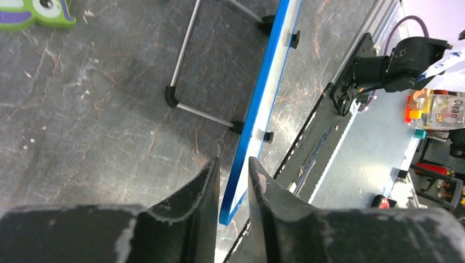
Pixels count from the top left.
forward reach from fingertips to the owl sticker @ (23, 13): 104mm
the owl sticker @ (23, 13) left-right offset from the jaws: 159mm left
